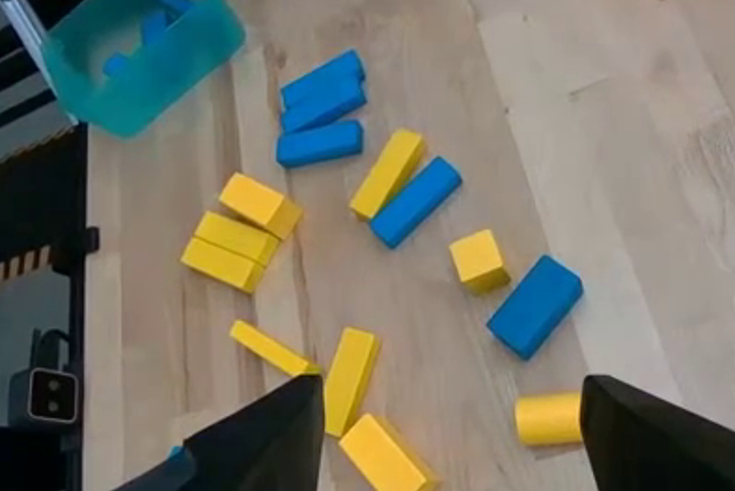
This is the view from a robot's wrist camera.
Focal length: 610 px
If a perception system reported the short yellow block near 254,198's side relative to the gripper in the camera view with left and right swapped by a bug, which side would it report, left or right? right
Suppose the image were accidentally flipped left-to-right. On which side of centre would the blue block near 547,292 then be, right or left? left
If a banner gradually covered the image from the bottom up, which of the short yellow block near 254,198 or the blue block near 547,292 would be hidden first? the blue block
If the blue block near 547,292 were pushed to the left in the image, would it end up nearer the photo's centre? yes
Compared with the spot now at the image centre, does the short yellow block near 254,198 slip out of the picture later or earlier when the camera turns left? later
